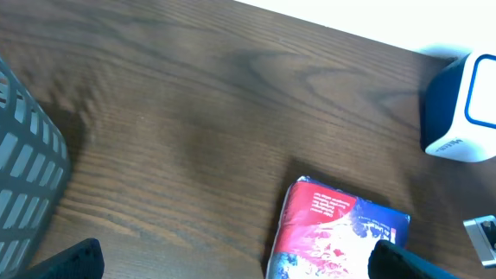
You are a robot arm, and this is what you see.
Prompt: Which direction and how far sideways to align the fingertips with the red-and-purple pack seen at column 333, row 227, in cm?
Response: right 9.8

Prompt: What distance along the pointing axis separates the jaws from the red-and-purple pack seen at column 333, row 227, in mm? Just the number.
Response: 150

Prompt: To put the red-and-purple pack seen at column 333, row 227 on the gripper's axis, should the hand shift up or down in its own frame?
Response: down

